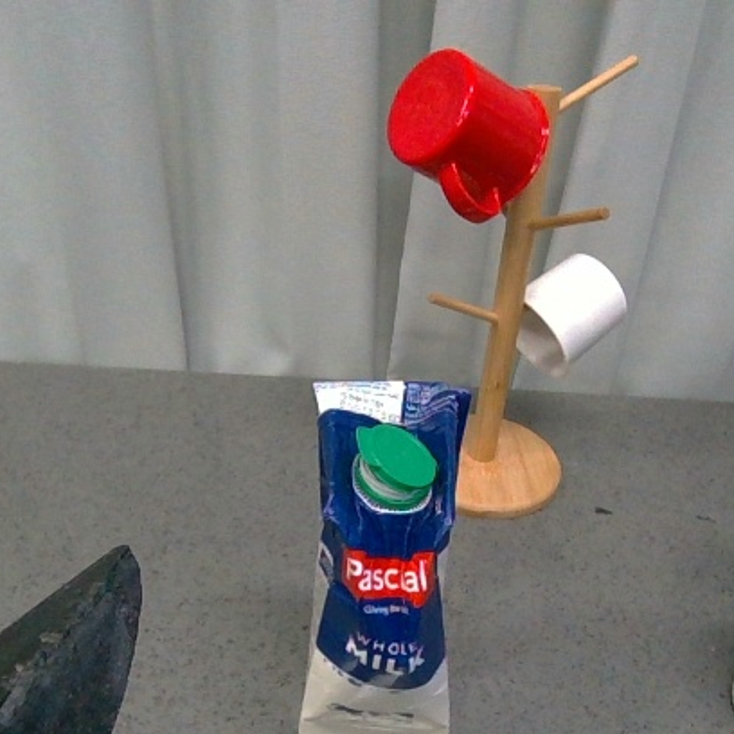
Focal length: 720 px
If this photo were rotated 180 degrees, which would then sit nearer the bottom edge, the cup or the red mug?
The red mug
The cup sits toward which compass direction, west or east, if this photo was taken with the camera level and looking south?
West
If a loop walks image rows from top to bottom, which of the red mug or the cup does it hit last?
The cup
